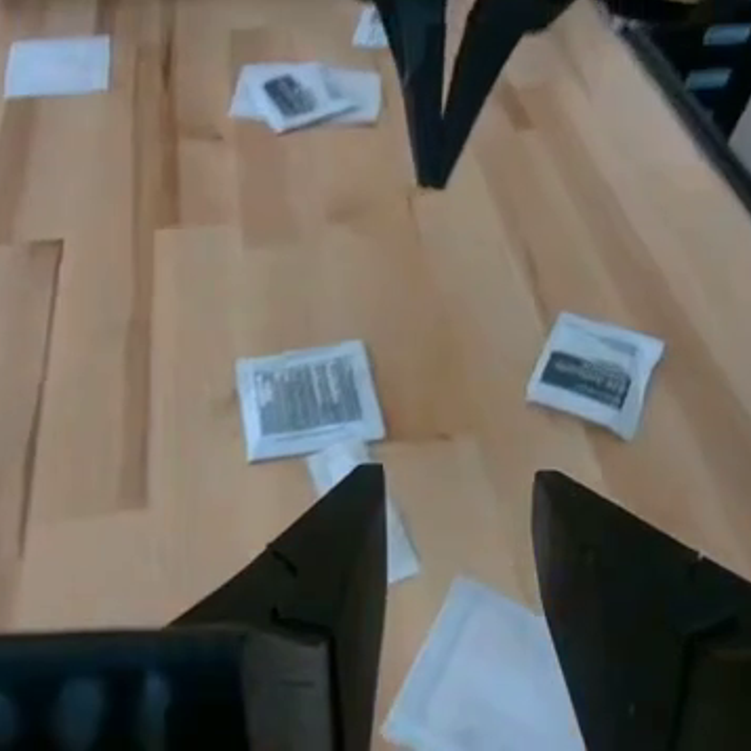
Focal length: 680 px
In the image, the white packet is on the right.
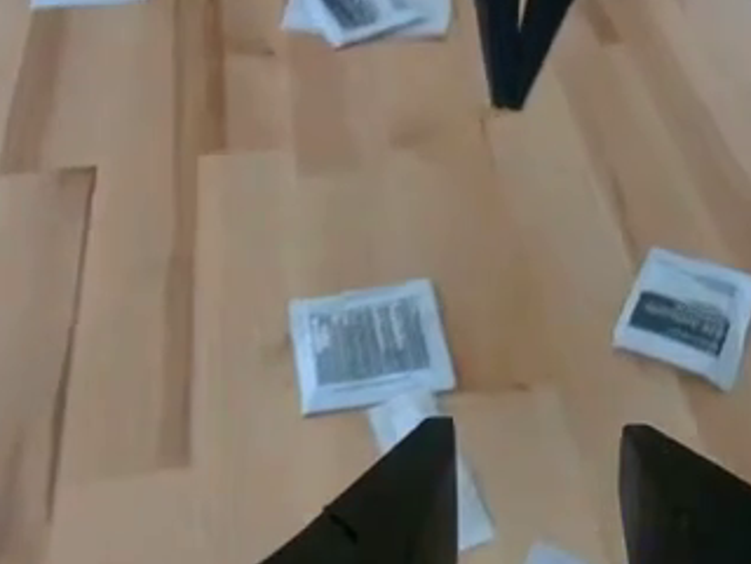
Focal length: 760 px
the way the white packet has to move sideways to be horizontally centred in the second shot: left.
